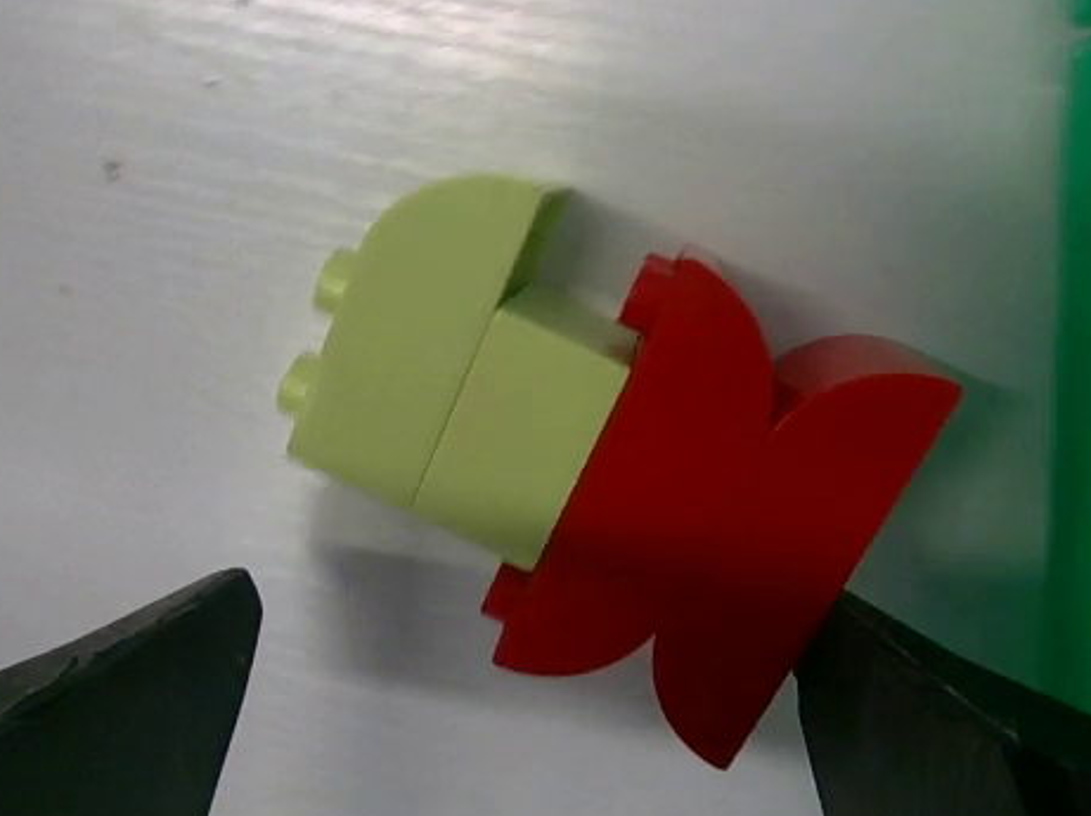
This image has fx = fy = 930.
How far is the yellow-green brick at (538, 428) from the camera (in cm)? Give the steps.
True size ≈ 1.8 cm
Opposite edges: (463, 391), (588, 454)
Size in pixels = sqrt((588 - 463)^2 + (454 - 391)^2) = 140 px
Distance = focal length * true size / size in pixels = 930 * 1.8 / 140 = 12.0 cm
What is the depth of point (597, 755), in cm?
16.9
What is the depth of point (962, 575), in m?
0.150
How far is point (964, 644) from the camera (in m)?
0.154
